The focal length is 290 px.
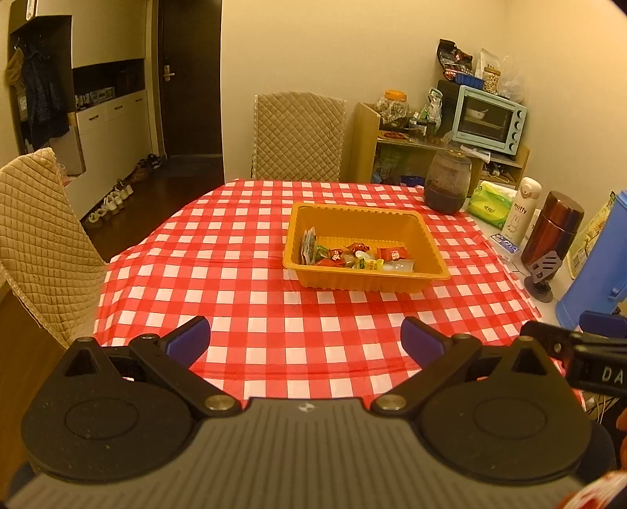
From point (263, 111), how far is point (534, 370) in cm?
136.4

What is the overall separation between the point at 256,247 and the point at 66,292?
2.446 feet

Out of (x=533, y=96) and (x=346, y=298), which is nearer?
(x=346, y=298)

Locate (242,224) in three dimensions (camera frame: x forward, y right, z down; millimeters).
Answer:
(644, -141, -51)

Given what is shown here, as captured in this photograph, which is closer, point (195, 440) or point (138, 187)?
point (195, 440)

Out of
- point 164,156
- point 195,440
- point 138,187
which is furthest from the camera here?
point 164,156

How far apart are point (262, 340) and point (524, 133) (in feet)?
5.451

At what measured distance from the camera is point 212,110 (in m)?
2.806

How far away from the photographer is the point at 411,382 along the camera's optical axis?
6.7 centimetres

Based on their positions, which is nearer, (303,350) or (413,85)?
(303,350)

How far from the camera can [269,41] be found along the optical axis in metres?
1.223

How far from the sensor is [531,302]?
1.549 feet

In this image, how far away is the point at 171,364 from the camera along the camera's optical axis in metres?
0.076

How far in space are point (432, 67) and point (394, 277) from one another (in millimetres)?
1449

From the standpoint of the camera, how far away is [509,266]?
0.580 metres

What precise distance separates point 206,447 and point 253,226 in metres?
0.608

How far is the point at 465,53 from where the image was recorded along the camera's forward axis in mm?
1213

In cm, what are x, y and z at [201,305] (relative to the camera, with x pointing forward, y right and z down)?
(44.7, -16.9, 9.4)

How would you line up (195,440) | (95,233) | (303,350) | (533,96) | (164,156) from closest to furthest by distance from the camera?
(195,440) → (303,350) → (533,96) → (95,233) → (164,156)

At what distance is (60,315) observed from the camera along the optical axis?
687 millimetres

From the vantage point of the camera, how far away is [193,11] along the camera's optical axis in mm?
2162

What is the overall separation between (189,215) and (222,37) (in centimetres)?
116.1

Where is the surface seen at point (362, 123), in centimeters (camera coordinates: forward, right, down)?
(134.5, 28.2, -61.7)
